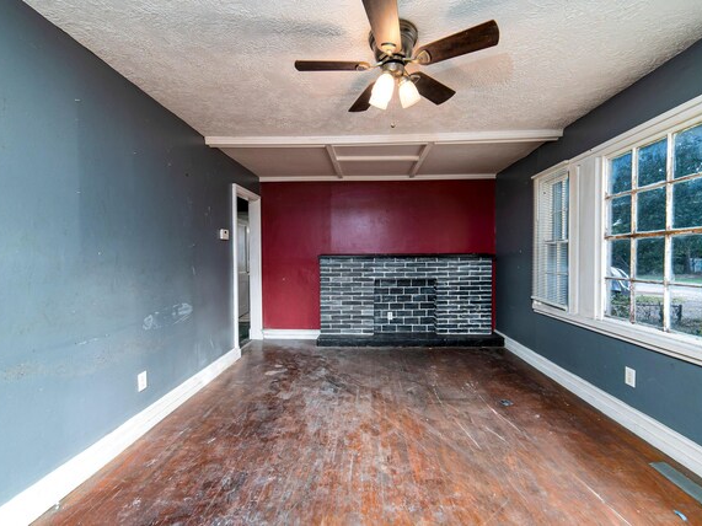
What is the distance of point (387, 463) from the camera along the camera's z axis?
1.90 m

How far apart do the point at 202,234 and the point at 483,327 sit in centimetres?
383

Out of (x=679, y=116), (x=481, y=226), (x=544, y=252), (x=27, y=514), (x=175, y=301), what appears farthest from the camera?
(x=481, y=226)

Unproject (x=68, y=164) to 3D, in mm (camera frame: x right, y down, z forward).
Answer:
(-1555, -545, 1793)

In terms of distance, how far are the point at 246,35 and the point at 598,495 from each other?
3.09 meters

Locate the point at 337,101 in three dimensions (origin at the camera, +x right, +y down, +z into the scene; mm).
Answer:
(-100, -1250, 2452)

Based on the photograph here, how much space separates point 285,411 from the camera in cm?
260

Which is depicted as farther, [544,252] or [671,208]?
[544,252]

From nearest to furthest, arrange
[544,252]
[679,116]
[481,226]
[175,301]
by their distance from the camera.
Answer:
1. [679,116]
2. [175,301]
3. [544,252]
4. [481,226]

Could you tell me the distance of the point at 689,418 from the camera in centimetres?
181

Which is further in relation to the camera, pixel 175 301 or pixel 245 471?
pixel 175 301

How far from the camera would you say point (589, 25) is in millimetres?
1628

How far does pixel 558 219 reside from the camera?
3.22 m

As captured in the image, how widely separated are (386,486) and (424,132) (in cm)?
288

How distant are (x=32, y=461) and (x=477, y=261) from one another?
459cm

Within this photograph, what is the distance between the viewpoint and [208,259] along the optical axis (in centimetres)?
335

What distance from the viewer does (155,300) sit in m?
2.51

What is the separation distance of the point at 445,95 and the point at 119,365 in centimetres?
269

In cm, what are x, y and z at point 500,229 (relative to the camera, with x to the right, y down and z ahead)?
(217, -49, 449)

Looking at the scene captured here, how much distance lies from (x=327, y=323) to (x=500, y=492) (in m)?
3.22

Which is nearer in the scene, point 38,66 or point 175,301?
point 38,66

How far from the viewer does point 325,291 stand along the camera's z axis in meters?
4.66

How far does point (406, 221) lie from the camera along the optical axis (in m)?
4.77
